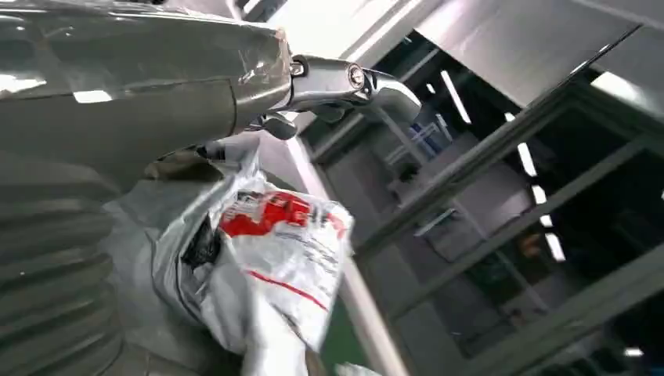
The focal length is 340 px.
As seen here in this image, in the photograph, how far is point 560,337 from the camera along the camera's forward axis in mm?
1680

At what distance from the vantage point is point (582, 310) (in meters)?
1.650

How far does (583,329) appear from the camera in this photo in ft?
5.385
